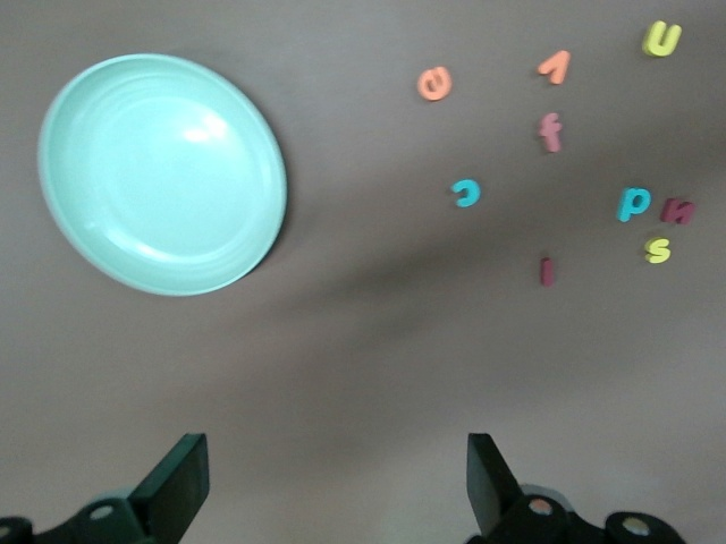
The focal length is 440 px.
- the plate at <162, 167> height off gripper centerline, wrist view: up: 0.138 m
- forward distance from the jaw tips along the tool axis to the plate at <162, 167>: 0.226 m
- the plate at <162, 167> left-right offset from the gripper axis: left: 0.166 m
